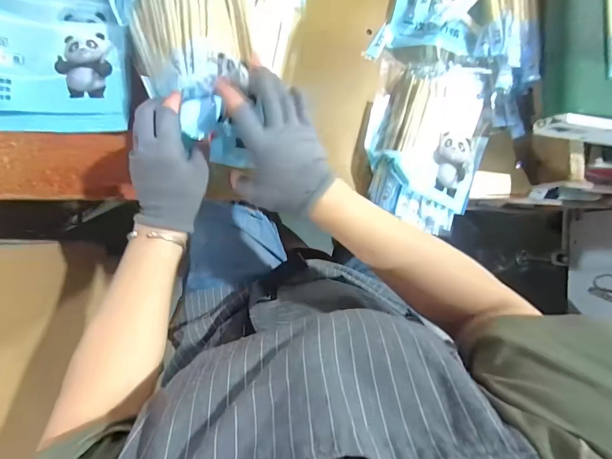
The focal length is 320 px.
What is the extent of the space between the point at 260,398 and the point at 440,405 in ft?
0.359

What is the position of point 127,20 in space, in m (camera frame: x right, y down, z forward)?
(-0.229, -0.268, 0.417)

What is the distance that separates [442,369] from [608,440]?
0.083 metres

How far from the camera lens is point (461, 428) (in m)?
0.180

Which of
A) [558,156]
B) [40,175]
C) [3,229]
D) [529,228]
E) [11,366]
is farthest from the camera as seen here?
[529,228]

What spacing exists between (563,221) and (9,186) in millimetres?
1301

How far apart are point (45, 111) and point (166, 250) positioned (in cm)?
27.5

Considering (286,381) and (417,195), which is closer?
(286,381)

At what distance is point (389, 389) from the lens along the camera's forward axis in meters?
0.207

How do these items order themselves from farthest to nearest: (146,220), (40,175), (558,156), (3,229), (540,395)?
(3,229)
(558,156)
(40,175)
(146,220)
(540,395)

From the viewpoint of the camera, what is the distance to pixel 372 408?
7.73 inches

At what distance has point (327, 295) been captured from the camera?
423 millimetres

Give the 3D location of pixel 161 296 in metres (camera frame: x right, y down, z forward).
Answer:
(-0.149, 0.069, 0.336)

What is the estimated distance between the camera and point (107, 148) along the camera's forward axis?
0.445 metres

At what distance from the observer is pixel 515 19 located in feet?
1.500

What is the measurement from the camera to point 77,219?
0.904m

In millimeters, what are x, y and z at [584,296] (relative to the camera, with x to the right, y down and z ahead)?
(777, 188, 907)

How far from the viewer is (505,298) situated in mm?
286

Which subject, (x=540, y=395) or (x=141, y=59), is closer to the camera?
(x=540, y=395)

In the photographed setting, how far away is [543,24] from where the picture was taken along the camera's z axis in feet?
1.449

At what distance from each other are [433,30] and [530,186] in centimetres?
28.8

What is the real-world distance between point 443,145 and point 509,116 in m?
0.123

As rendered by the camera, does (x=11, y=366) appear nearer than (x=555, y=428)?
No
